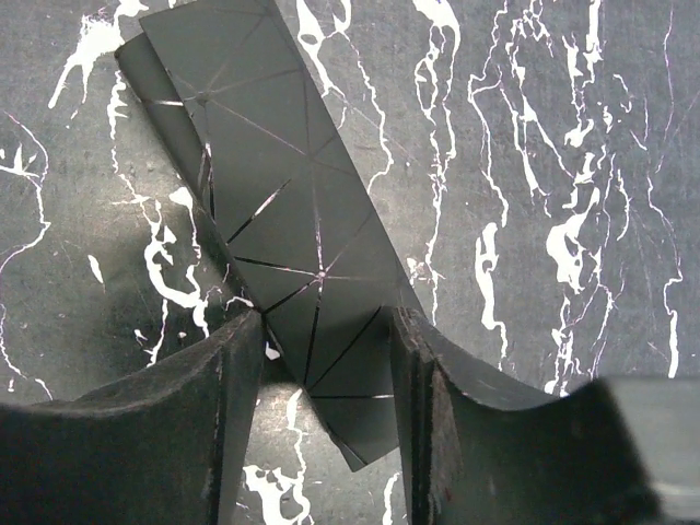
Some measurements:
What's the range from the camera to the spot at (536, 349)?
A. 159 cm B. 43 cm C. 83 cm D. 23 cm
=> D
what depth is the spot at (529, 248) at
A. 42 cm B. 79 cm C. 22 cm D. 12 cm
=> C
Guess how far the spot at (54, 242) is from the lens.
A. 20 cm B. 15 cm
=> B
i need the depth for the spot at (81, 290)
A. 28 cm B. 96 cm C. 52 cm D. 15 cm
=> D
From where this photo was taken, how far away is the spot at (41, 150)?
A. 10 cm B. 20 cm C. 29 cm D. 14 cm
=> D
